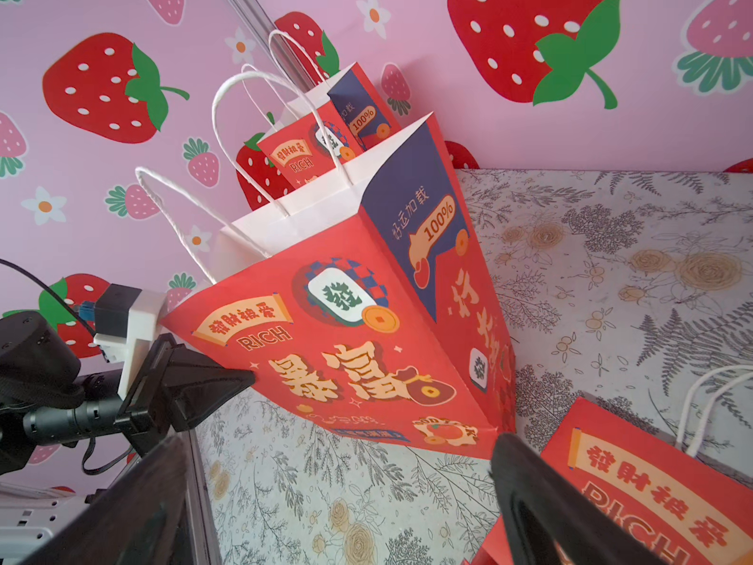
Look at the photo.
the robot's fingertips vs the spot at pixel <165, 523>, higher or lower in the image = higher
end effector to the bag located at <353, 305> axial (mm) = 103
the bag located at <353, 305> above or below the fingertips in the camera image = above
